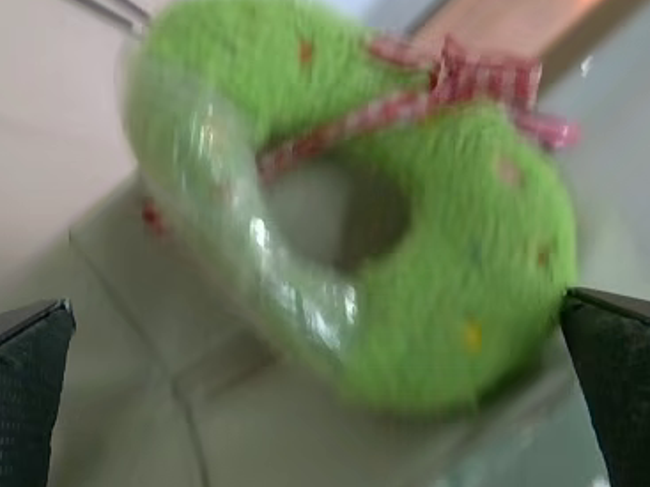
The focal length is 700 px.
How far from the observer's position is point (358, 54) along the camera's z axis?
12.1cm

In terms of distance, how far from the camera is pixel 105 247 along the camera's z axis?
5.67 inches

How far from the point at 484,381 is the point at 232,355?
0.153 ft

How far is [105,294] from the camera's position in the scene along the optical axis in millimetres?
141

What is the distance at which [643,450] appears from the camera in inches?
3.27

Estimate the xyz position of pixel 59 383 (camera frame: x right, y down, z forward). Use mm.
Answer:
(-37, 19, 93)

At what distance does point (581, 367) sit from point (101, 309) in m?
0.09

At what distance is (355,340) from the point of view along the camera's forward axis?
0.332 feet

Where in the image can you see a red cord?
(369,117)

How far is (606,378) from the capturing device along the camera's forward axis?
0.09 m

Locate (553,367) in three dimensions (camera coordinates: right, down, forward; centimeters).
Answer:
(3.4, 1.9, 10.8)

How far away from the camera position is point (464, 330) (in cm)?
10.3

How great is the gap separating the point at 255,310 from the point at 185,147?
0.03 meters

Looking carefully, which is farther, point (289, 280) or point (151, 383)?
point (151, 383)

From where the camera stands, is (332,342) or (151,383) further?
(151,383)

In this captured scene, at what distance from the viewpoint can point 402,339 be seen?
10.2 cm
